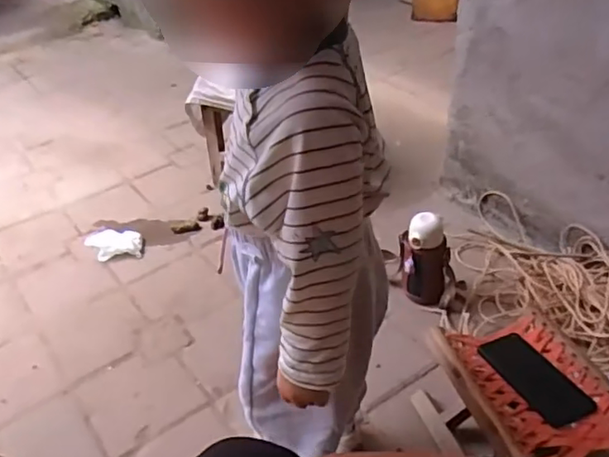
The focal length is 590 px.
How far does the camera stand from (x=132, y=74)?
2381 millimetres

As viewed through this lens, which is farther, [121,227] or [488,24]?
[121,227]

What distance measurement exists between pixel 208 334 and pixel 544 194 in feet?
2.732

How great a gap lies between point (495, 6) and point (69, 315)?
1157 millimetres

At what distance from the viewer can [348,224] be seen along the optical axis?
0.520 metres

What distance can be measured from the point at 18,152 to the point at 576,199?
1679 millimetres

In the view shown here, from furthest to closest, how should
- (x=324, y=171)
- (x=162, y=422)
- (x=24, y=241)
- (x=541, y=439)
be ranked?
1. (x=24, y=241)
2. (x=162, y=422)
3. (x=541, y=439)
4. (x=324, y=171)

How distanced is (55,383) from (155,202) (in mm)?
653

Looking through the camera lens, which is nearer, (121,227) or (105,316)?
(105,316)

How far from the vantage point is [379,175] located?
1.929 ft

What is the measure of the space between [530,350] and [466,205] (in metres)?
0.695

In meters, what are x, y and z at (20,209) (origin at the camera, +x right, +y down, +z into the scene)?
(-0.832, -0.057, 1.672)

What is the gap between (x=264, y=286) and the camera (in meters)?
0.616

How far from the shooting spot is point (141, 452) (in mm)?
1027

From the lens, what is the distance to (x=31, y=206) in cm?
167.5

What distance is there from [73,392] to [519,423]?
32.10 inches

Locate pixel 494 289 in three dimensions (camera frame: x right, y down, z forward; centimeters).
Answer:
(42.7, 13.7, 134.4)

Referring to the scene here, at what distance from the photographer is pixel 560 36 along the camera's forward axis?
1.211 metres

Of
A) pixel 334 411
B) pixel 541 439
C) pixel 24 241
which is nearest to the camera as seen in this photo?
pixel 334 411

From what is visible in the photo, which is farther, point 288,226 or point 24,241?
point 24,241

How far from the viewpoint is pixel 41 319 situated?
1286mm

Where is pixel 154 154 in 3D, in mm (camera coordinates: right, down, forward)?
(-482, -238, 1856)

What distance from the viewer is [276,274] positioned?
0.604m
